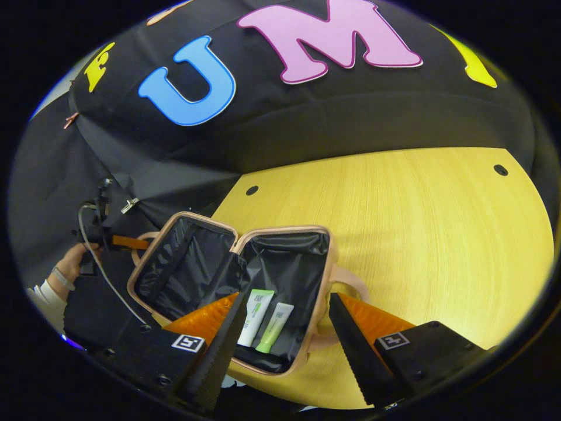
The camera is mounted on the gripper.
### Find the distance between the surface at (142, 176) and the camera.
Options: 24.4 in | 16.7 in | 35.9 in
24.4 in

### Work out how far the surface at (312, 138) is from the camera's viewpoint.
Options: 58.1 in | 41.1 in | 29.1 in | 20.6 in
20.6 in

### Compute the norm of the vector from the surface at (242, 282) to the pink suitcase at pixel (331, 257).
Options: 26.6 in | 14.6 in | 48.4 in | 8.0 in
8.0 in

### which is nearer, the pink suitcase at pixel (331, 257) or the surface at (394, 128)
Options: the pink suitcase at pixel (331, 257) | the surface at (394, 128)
the pink suitcase at pixel (331, 257)

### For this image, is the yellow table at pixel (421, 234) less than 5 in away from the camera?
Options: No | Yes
No

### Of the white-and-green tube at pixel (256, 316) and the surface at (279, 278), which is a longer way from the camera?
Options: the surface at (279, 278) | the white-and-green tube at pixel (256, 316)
the surface at (279, 278)

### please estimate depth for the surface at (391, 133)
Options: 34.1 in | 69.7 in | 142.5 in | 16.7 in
16.7 in

